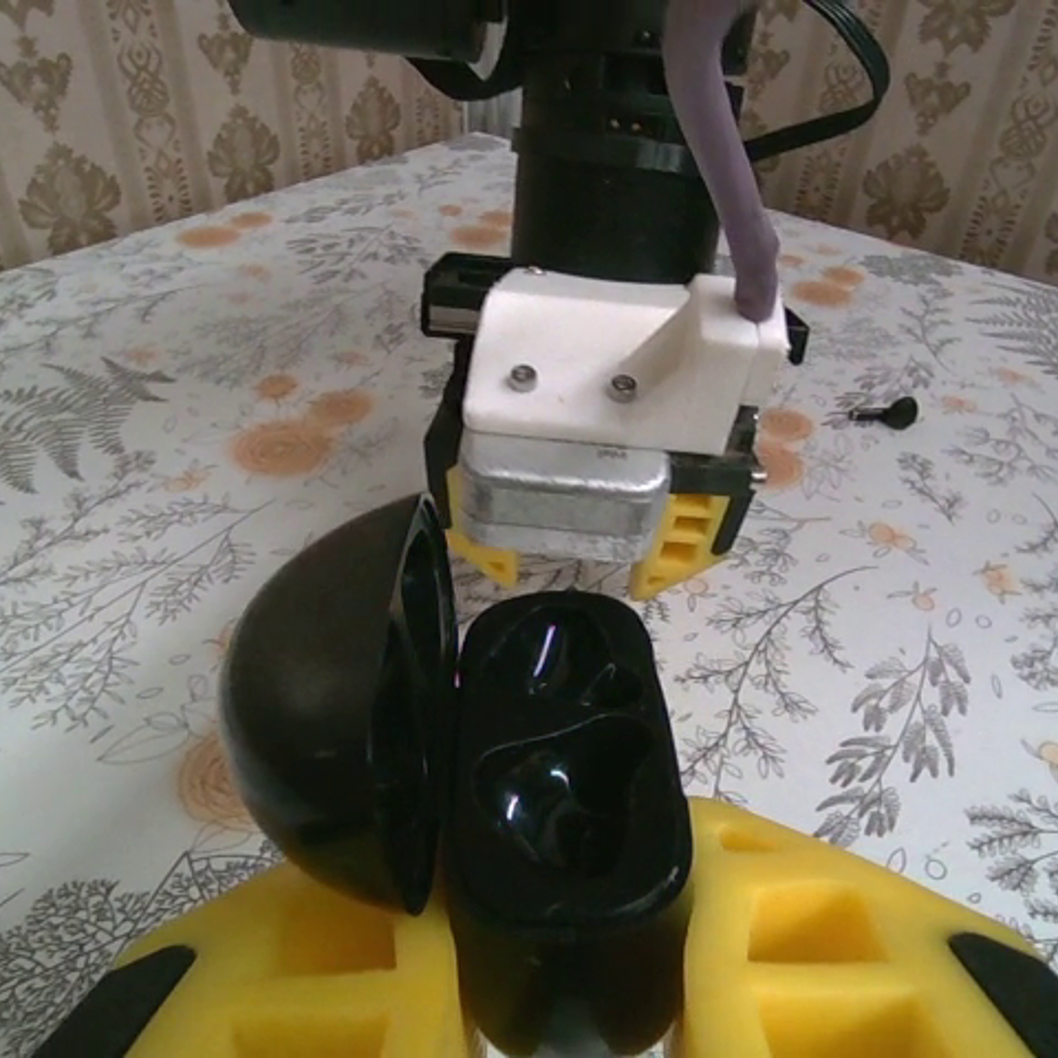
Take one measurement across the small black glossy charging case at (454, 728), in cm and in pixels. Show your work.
Physical span ≈ 4.4 cm
Opposite edges: (281, 571), (682, 935)
Span in the image = √((682 − 281)² + (935 − 571)²) = 542 px
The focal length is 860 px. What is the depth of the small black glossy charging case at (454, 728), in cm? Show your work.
Distance from the camera = focal length × physical span / span in the image = 860 × 4.4 / 542 = 7.0 cm
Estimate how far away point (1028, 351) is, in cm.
51.8
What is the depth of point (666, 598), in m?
0.327
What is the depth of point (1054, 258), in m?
0.644
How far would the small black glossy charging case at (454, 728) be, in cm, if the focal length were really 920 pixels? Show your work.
Distance from the camera = focal length × physical span / span in the image = 920 × 4.4 / 542 = 7.5 cm
